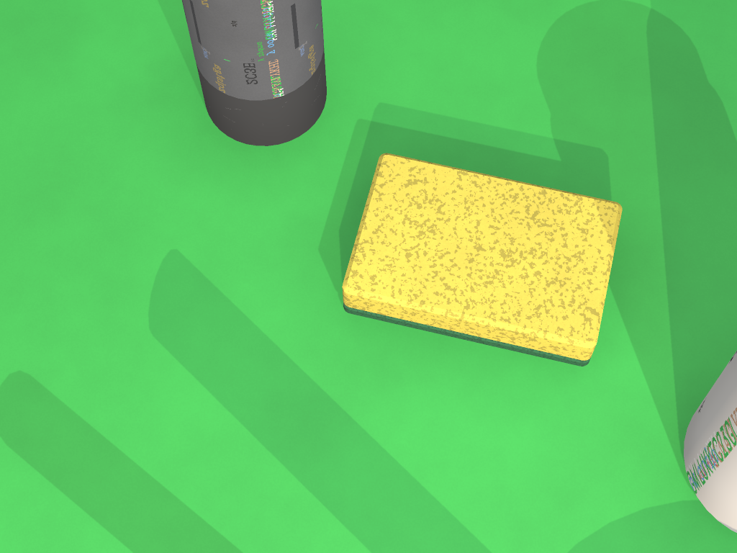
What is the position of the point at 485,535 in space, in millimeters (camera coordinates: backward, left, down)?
(-538, -49, 108)

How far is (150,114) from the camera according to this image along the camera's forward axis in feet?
2.056

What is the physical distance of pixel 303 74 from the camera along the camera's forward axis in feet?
1.902

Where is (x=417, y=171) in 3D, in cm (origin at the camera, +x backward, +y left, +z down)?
(-58.4, -2.2, -4.8)

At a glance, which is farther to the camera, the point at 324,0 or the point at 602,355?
the point at 324,0

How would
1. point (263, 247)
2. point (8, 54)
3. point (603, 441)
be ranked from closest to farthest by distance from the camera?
point (603, 441)
point (263, 247)
point (8, 54)

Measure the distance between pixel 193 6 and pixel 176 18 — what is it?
0.120 m

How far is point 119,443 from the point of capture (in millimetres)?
556

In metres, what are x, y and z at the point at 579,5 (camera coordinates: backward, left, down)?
(-0.653, -0.107, -0.137)

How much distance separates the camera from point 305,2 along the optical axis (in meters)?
0.539

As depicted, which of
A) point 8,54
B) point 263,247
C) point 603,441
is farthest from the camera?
point 8,54

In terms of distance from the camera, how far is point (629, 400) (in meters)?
0.562

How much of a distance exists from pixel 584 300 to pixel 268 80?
0.169 m

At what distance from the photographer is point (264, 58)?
554 mm

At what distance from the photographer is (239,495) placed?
1.790ft

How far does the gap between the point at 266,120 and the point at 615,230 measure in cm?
16.8

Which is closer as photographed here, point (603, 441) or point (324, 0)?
point (603, 441)

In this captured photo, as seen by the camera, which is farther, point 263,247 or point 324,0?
point 324,0

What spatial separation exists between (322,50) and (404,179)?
71 millimetres

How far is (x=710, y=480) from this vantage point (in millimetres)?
517

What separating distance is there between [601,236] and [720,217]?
0.069 m

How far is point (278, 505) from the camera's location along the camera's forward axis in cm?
54.4

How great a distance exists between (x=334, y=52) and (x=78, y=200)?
0.146 metres
